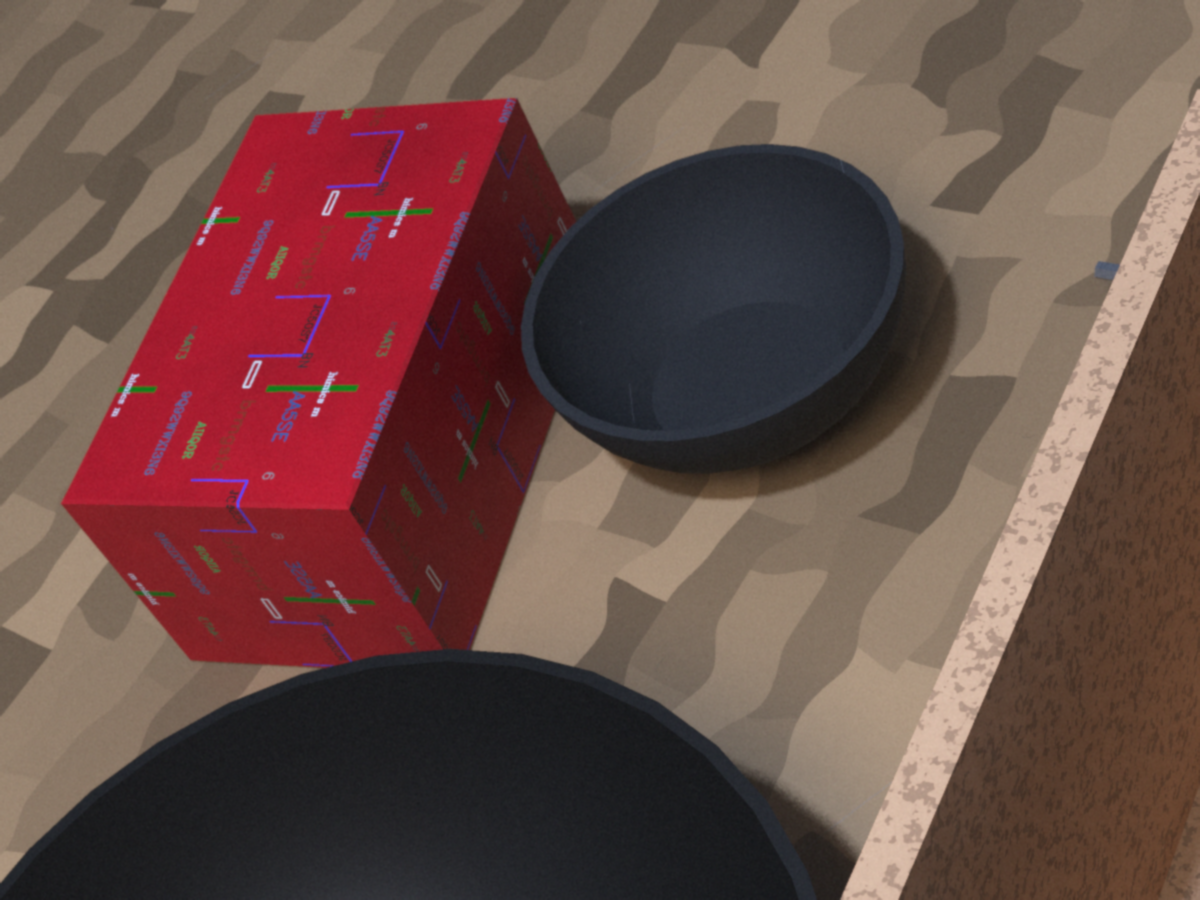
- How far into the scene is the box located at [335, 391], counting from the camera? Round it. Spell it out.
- Fifty centimetres
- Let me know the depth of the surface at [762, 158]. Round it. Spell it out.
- Fifty-five centimetres
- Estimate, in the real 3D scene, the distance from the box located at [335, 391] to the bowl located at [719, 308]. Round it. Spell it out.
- Eleven centimetres
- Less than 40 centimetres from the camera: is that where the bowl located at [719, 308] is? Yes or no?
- No
